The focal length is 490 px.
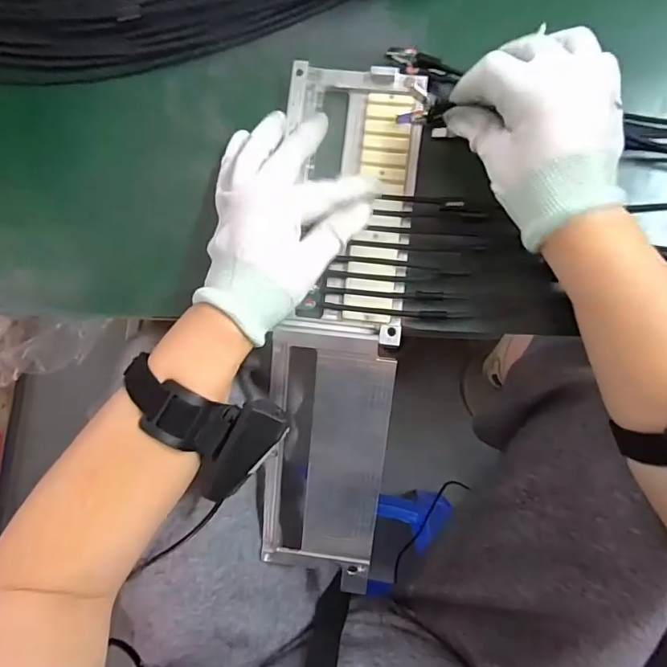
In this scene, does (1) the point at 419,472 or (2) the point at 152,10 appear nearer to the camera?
(2) the point at 152,10

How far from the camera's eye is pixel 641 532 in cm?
33.4

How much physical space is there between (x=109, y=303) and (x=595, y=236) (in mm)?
329

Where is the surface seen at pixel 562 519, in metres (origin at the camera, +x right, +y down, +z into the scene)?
(0.170, 0.138, 0.363)

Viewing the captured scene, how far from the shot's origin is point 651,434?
11.14 inches

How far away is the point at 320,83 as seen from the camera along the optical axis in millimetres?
367

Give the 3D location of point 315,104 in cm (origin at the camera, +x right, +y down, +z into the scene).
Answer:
(-1.3, -17.0, 36.3)

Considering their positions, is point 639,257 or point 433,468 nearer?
point 639,257

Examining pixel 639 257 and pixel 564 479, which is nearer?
pixel 639 257

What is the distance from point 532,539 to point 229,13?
1.545 ft

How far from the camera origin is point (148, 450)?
0.978 feet

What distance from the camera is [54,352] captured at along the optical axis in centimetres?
75.0

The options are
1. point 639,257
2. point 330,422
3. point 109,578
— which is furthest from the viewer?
point 330,422

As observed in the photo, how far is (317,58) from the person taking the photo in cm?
38.3

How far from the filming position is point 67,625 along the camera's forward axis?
11.13 inches

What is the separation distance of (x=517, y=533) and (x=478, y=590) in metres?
0.061

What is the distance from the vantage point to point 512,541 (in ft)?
1.283

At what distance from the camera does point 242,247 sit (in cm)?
30.3

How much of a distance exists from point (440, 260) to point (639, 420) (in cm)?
15.8

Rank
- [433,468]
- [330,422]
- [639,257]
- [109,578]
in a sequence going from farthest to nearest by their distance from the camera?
[433,468] → [330,422] → [109,578] → [639,257]

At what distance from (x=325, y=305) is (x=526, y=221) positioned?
14.3 centimetres

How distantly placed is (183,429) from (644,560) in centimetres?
32.1

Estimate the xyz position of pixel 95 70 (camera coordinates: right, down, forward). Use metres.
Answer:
(-0.186, -0.205, 0.381)
